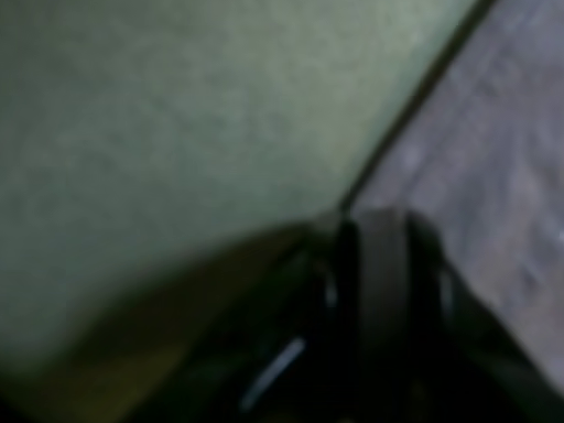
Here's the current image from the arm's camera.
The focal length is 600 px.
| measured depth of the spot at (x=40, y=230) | 3.6 inches. |
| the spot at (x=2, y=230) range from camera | 3.5 inches. |
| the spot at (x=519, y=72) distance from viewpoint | 5.4 inches. |
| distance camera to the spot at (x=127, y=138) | 3.8 inches. |
